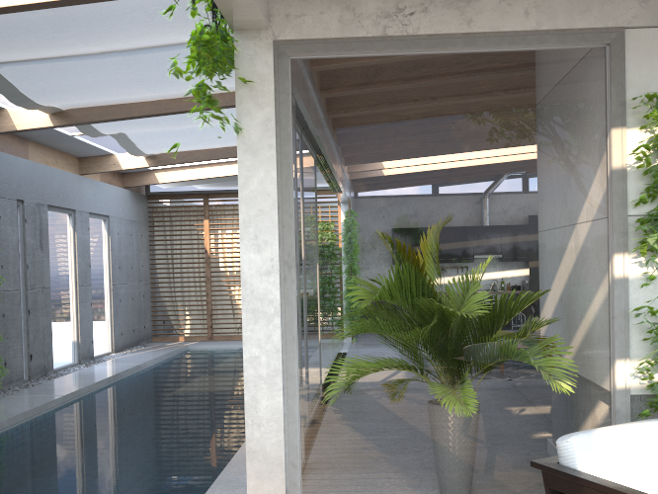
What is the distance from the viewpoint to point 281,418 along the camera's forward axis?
462cm

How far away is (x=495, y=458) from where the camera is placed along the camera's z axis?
4602 millimetres

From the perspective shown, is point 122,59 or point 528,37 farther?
point 122,59

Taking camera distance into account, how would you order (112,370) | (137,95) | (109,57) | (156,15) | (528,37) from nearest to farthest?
(528,37)
(156,15)
(109,57)
(137,95)
(112,370)

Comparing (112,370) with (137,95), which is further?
(112,370)

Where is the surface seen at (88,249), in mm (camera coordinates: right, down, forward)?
(-3991, 47, 14597)

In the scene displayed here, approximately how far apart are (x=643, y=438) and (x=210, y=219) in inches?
602

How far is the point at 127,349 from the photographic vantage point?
54.4ft

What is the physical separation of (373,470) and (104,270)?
464 inches

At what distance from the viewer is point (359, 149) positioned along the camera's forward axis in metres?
4.68

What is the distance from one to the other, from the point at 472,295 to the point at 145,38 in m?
4.15

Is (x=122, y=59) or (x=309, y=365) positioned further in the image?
(x=122, y=59)

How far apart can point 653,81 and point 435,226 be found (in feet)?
4.42

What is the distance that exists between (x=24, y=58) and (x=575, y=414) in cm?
617

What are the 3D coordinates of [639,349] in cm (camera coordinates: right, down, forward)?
(163, 54, 455)

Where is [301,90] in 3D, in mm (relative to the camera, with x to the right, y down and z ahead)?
(-144, -828, 4703)

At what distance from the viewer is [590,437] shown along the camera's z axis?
349 cm

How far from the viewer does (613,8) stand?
15.0 feet

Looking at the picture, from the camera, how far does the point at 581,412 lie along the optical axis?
4.58 metres

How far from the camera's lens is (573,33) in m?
4.59

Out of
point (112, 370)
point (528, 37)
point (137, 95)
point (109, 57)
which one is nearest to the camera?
point (528, 37)

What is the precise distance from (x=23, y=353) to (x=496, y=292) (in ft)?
29.5

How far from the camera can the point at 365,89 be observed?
4685mm
